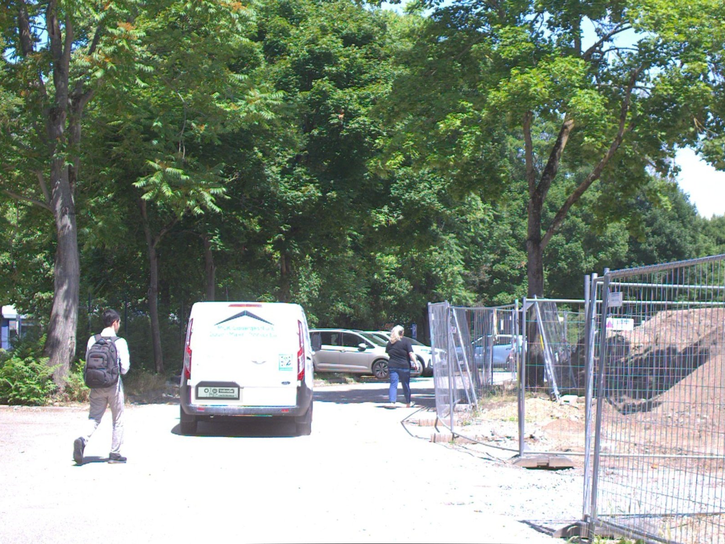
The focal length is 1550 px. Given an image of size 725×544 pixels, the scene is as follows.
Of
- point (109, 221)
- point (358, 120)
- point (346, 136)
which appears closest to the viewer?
point (109, 221)

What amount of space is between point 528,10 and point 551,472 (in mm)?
12179

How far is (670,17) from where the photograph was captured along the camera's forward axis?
26525mm

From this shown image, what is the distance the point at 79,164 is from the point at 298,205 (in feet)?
36.6

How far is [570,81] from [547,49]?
767 millimetres

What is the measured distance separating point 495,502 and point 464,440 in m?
6.95

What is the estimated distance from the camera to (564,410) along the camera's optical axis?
90.1ft

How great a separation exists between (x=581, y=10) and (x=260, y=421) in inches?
388

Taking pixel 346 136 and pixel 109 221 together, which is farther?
pixel 346 136

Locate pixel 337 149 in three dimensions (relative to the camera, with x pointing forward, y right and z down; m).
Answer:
(40.52, -0.64, -3.17)

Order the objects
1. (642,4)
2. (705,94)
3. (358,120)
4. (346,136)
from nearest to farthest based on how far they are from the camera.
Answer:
(705,94), (642,4), (358,120), (346,136)

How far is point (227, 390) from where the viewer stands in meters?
22.3

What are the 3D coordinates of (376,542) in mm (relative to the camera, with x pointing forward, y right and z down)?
(11569, 105, 1999)

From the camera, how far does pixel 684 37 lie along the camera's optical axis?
26162mm

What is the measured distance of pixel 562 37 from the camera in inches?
1320

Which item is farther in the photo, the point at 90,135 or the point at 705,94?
the point at 90,135

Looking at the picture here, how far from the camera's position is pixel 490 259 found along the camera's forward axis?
6638 centimetres

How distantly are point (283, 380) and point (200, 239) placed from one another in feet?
61.4

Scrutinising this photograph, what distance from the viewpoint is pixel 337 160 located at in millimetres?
45404

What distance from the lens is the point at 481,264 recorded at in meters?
66.5

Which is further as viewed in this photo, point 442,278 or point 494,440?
point 442,278

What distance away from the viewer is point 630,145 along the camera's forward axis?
29103 millimetres

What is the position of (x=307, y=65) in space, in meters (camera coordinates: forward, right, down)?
(40.33, -1.42, -5.32)
